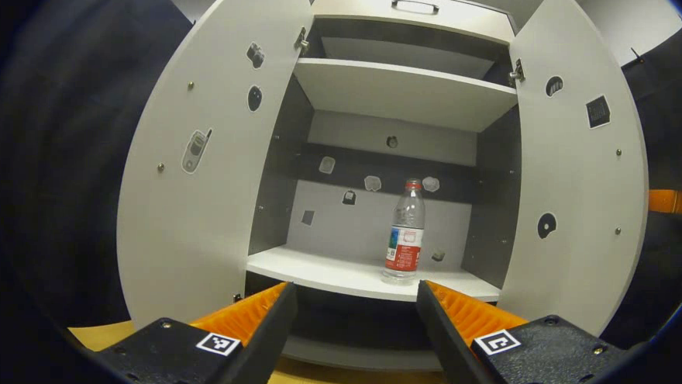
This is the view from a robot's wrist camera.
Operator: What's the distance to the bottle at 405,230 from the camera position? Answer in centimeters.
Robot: 43.5
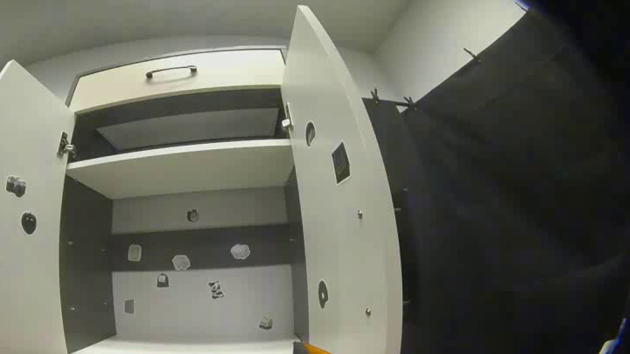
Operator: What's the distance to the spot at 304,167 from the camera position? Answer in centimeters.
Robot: 47.3
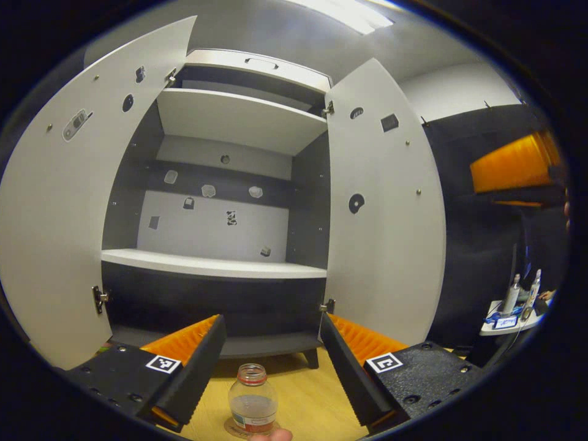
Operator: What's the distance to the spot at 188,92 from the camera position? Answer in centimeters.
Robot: 34.0
